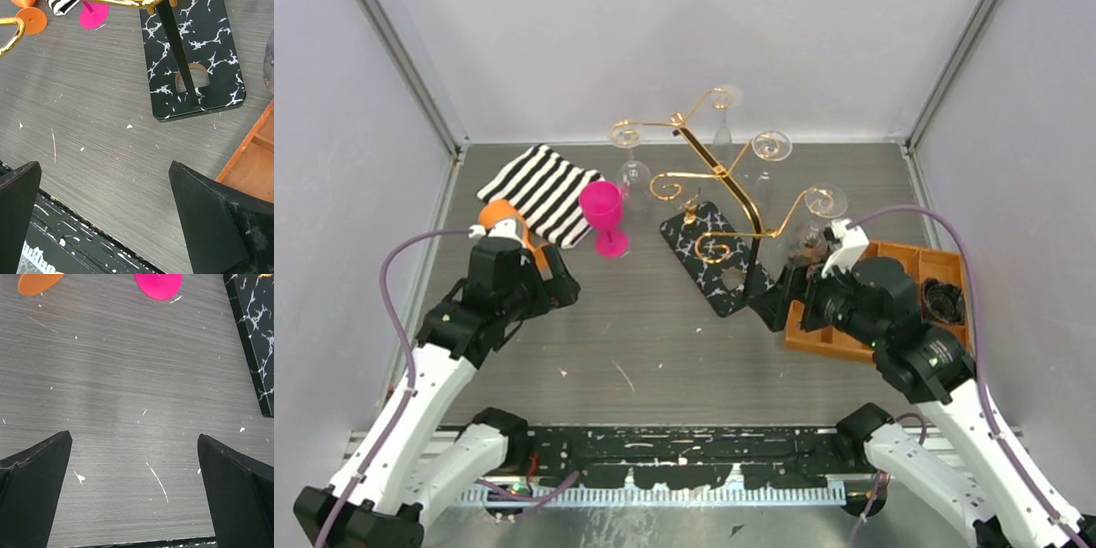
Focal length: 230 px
- fingertip plane to the orange compartment tray at column 265, row 165: 88 mm
- sideways move to the orange compartment tray at column 265, row 165: Right: 221 mm
